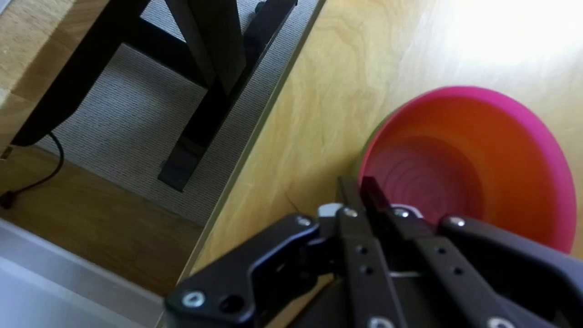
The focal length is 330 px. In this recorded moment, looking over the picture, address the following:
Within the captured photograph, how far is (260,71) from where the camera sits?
101.3 cm

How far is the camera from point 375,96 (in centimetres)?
22.9

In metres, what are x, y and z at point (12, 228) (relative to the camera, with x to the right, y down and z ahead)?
(-0.771, 0.174, 0.918)

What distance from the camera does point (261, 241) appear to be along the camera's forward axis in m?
0.11

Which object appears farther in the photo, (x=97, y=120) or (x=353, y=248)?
(x=97, y=120)

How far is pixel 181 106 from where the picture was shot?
98.4cm

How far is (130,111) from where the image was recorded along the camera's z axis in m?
0.97

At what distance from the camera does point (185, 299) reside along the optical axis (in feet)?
0.27

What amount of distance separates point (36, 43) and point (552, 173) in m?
0.34

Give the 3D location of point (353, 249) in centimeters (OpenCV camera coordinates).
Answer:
(1.7, 2.4, 9.7)

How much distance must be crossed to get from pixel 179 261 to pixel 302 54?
88.4 cm

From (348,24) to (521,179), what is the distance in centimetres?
14.5

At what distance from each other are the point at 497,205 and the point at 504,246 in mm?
102

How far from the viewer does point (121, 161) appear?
3.173 ft

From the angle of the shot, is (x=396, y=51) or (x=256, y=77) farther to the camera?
(x=256, y=77)

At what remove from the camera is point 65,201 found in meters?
0.95

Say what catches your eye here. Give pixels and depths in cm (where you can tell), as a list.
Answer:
- green bowl (369, 139)
- pink bowl (428, 169): 21.1 cm
